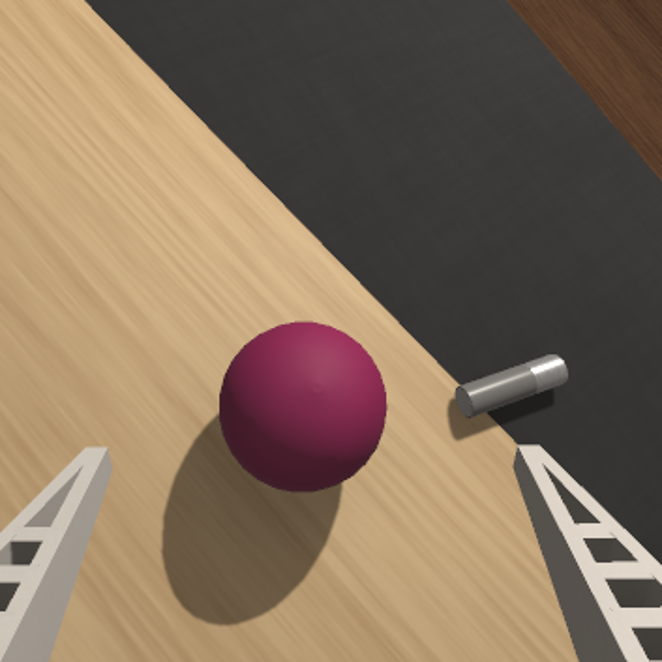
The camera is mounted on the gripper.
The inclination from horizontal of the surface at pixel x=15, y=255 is 0 degrees.
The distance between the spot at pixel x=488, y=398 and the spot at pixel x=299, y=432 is 10.1 cm.
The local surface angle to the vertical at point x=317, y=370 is 79 degrees.
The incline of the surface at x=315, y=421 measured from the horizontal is 21 degrees.
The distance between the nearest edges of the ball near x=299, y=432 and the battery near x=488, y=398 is 4.5 cm.
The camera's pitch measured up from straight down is 21 degrees.
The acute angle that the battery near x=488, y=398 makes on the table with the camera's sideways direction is 20 degrees.
